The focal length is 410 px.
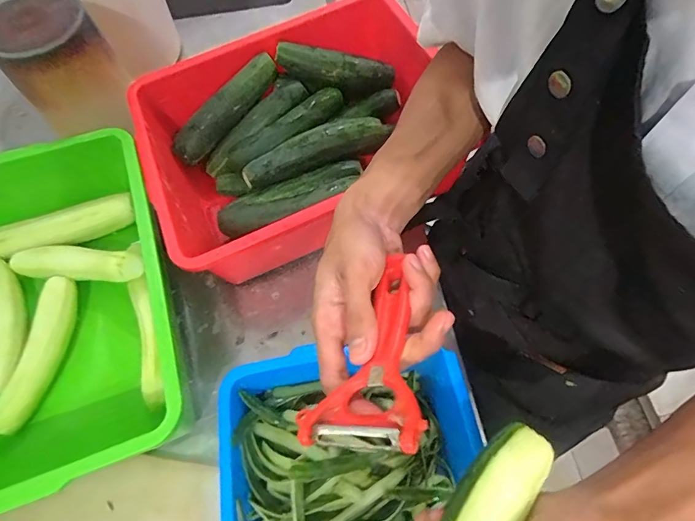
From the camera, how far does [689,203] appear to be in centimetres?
22.1

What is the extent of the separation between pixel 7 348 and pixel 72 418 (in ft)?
0.411

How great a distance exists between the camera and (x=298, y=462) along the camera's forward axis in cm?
39.1

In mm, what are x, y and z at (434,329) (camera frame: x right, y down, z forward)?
(54, 42, 252)

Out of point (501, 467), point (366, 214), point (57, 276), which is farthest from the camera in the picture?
point (57, 276)

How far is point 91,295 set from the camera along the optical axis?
0.522 metres

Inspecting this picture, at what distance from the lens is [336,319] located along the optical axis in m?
0.276

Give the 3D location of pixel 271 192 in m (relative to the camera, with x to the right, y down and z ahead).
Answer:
(-0.100, -0.090, 0.542)

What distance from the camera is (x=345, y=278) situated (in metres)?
0.274

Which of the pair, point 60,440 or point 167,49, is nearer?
point 60,440

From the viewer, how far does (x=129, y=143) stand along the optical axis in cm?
50.6

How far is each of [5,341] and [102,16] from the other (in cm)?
49.6

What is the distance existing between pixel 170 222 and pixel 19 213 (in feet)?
0.774

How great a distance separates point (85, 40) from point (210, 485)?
1.767 ft

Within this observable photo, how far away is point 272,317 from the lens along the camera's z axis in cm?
54.4

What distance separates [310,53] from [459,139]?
0.326 meters

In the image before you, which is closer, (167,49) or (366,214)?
(366,214)

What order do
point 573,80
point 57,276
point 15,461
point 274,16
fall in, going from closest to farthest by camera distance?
point 573,80, point 15,461, point 57,276, point 274,16

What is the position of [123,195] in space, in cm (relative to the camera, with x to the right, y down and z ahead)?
(-30.8, -9.0, 56.2)

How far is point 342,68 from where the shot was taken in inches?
23.17

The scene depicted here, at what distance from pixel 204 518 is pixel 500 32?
522 mm

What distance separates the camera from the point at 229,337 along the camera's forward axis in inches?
20.70

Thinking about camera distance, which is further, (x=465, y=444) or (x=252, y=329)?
(x=252, y=329)
